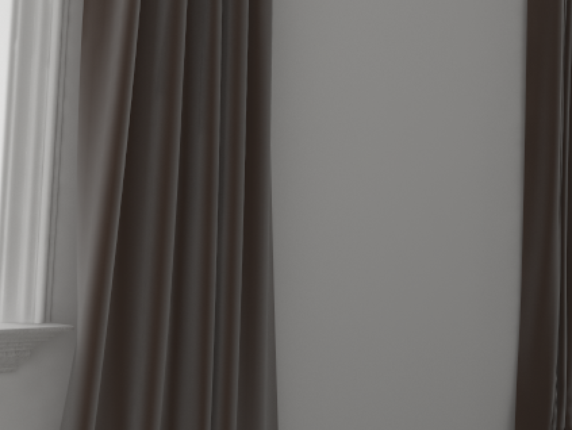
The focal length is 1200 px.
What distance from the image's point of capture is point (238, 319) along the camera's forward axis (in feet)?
8.07

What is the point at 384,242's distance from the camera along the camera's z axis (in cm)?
300

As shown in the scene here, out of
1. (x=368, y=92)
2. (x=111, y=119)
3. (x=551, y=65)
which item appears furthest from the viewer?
(x=551, y=65)

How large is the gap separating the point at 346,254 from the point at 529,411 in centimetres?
79

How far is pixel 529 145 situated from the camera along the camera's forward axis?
332cm

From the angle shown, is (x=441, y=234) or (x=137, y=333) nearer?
(x=137, y=333)

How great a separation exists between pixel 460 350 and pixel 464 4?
93 centimetres

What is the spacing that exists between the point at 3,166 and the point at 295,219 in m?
0.72

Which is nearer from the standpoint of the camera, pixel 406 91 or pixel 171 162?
pixel 171 162

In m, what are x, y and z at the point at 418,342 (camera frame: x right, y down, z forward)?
(0.34, 0.33, 3.08)

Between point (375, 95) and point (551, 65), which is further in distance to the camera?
point (551, 65)

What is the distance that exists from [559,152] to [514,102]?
19cm

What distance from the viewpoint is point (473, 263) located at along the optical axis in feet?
10.6

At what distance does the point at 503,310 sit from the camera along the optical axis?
3.30 meters

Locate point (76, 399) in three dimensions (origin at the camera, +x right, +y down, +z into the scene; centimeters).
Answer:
(-38, 33, 228)

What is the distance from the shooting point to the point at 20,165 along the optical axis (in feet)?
7.80

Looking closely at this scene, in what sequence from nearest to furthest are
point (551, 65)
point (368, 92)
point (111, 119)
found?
point (111, 119) → point (368, 92) → point (551, 65)

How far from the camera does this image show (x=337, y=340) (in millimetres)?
2898

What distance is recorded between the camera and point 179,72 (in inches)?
93.5

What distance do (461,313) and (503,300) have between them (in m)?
0.18

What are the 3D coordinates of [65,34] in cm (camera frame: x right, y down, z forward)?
(-43, -36, 240)

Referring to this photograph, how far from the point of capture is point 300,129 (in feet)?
9.21

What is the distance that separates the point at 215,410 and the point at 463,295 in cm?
97
